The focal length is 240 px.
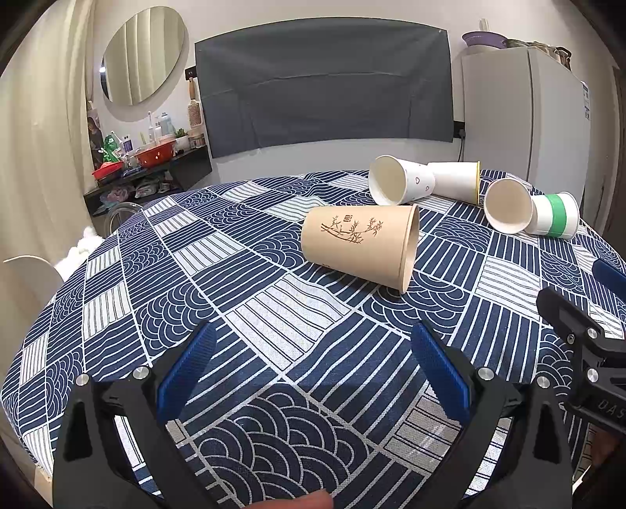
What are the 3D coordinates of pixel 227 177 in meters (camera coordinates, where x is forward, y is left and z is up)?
(1.048, 0.400, 0.367)

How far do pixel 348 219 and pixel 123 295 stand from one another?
248 mm

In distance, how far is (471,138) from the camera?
849mm

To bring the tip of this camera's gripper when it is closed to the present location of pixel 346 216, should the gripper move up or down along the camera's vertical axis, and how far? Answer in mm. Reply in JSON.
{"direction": "up", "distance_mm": 64}

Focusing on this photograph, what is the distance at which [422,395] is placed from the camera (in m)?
0.110

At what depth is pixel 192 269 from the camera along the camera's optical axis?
235 mm

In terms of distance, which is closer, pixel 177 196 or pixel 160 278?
pixel 160 278

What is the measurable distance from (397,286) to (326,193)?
262mm

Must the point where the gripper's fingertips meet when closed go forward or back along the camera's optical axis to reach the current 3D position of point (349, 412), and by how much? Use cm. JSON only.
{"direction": "back", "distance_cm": 2.1}

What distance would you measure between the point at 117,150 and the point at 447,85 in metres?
1.652

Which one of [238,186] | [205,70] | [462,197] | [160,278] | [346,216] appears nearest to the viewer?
[346,216]

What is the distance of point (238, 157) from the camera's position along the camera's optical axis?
3.254 feet

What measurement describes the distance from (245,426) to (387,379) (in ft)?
0.283

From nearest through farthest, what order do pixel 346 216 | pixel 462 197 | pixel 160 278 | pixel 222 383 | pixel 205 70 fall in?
pixel 222 383
pixel 346 216
pixel 160 278
pixel 462 197
pixel 205 70

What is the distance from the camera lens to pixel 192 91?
80.6 centimetres

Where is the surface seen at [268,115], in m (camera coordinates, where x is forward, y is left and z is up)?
(0.887, 0.185, 0.591)

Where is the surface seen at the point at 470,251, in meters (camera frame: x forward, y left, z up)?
(0.218, -0.170, 0.004)

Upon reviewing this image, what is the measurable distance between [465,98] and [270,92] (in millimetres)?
908

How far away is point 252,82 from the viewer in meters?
0.803

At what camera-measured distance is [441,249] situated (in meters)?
0.228

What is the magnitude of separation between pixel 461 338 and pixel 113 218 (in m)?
1.116

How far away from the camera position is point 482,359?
119mm

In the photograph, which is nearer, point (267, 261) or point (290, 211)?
point (267, 261)

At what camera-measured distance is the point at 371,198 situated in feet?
1.167

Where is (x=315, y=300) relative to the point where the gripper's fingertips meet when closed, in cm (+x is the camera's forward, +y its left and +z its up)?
(5.6, -0.3, -0.1)

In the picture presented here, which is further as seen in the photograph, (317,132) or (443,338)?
(317,132)

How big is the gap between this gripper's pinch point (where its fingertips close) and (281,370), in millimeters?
41
